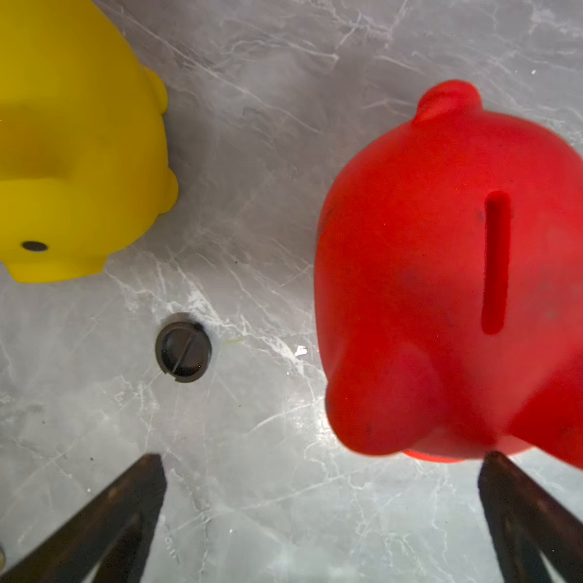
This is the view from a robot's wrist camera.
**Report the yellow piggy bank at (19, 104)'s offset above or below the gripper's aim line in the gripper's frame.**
Up 90 millimetres

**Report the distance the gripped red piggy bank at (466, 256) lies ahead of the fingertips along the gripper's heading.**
About 16 millimetres

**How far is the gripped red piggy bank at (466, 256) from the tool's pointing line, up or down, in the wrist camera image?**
Up 57 millimetres

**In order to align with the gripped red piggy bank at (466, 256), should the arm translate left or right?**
Right

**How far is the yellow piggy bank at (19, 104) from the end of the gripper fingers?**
About 144 millimetres

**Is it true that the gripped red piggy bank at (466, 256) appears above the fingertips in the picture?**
Yes

